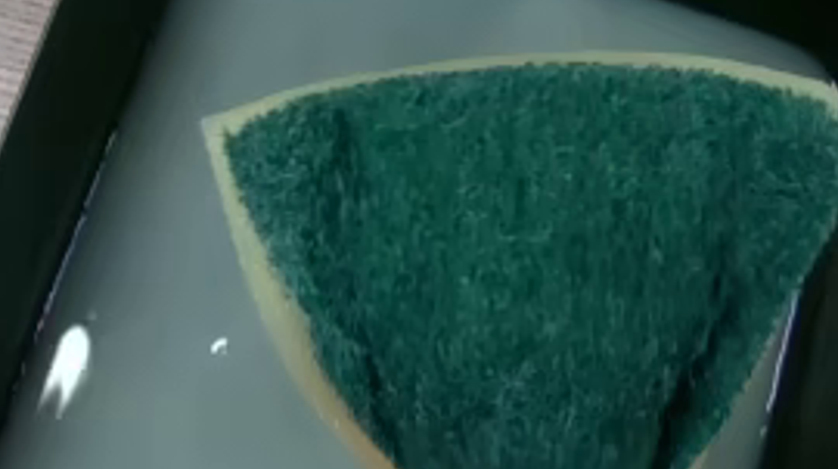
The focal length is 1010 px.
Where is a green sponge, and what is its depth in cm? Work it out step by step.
Pixel: (541, 228)
Endpoints: (393, 462), (832, 223)
Apparent size = √((832 - 393)² + (462 - 223)²) = 500 px
Actual size ≈ 4.4 cm
Depth = focal length × actual size / apparent size = 1010 × 4.4 / 500 = 8.9 cm
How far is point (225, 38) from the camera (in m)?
0.245
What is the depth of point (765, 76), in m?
0.264
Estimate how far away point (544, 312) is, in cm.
8.5
